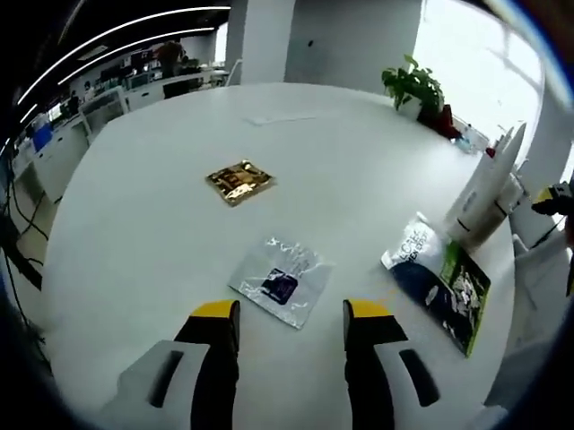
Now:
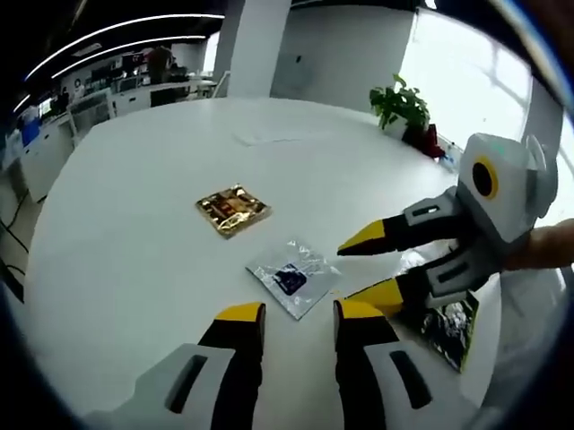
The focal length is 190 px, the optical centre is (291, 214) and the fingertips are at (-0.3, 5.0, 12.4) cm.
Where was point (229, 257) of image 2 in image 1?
[234, 228]
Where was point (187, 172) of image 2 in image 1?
[199, 153]
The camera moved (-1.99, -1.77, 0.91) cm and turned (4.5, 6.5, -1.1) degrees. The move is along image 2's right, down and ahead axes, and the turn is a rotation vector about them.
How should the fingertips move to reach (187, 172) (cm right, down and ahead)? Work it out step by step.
In image 1: (199, 153)
Lens distortion: too large to triangulate
Depth by eye ≈ 23.6 cm
Right of the camera ≈ -14.6 cm
Down from the camera ≈ -6.0 cm
From the fingertips = (right, down, depth) - fingertips = (-14.6, -6.0, 23.6) - (-0.3, 5.0, 12.4) = (-14.3, -11.0, 11.2) cm
If I closed now, would that point be between the fingertips? no
